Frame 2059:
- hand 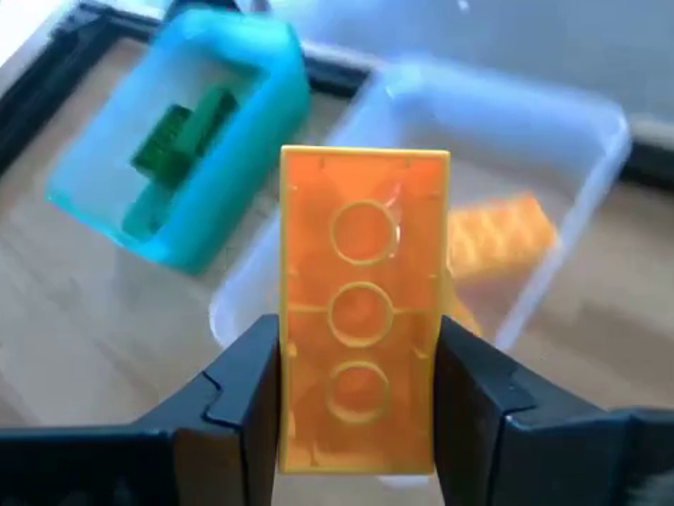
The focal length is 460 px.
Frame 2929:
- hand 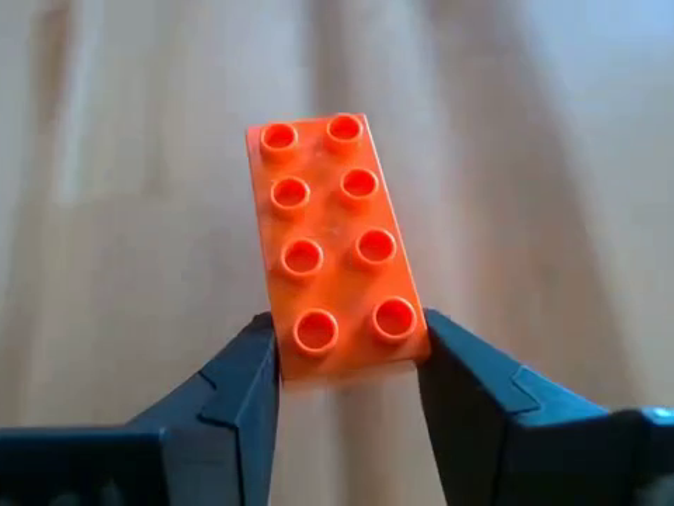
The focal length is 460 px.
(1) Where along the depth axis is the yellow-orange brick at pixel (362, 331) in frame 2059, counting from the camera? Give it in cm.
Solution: Relative to the camera, the yellow-orange brick at pixel (362, 331) in frame 2059 sits at a depth of 8.6 cm.
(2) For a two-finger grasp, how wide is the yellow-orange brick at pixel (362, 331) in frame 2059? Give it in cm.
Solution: The yellow-orange brick at pixel (362, 331) in frame 2059 is approximately 3.1 cm in width.
